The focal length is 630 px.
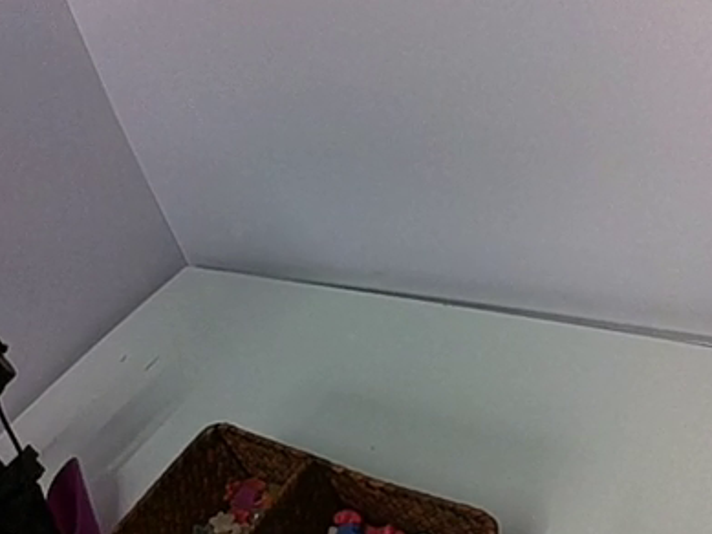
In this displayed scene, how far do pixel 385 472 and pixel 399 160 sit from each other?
0.30 m

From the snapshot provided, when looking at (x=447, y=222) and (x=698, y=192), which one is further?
(x=447, y=222)

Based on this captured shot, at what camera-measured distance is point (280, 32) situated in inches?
23.89

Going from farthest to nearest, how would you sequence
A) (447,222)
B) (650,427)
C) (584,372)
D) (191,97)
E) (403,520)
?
(191,97), (447,222), (584,372), (650,427), (403,520)

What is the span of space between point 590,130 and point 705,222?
0.12 m

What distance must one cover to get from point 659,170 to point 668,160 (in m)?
0.01

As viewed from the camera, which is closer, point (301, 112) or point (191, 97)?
point (301, 112)

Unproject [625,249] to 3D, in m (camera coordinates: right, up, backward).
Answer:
(0.235, 0.019, -0.517)

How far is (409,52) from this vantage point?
0.54m

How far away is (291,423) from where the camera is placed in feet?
1.90

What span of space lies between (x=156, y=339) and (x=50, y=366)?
0.18 metres

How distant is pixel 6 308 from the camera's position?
2.526ft

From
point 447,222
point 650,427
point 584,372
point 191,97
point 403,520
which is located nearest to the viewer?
point 403,520

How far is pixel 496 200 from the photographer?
573 mm

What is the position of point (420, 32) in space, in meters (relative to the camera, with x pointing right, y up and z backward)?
(0.052, 0.204, -0.517)

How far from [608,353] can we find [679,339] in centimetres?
7.0

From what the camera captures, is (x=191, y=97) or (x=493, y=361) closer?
(x=493, y=361)

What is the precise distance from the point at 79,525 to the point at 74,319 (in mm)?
444

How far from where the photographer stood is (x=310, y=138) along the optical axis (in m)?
0.67

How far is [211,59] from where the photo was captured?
0.69 m

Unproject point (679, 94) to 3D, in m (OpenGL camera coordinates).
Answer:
(0.236, 0.134, -0.412)

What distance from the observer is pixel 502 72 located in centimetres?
49.5

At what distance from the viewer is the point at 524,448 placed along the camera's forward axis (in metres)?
0.46
